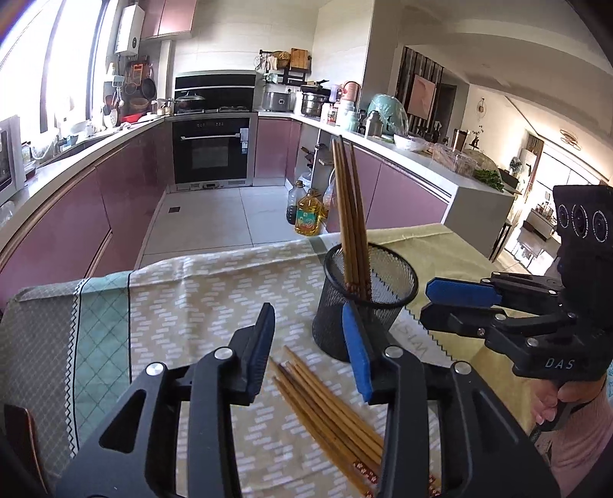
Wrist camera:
- the oven camera distance (cm): 199.1
- camera-to-patterned cloth at pixel 192,299 distance (cm): 25.0
- the spot at 146,159 camera distance (cm): 135.4
- measured depth of the spot at 299,325 (cm): 25.7
